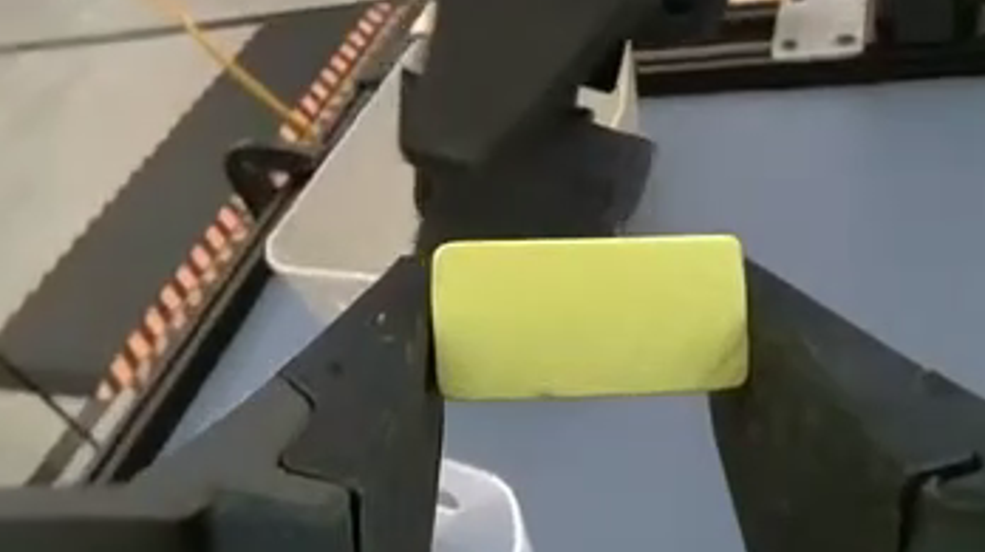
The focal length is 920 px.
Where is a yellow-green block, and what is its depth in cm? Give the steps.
Position in the image: (601, 315)
Edge pixels: (434, 322), (745, 313)
Size in pixels = sqrt((745 - 434)^2 + (322 - 313)^2) = 311 px
Actual size ≈ 3.0 cm
Depth = focal length * actual size / size in pixels = 920 * 3.0 / 311 = 8.9 cm
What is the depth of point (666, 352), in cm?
9.2
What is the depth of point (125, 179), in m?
2.435
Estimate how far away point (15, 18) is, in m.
3.757
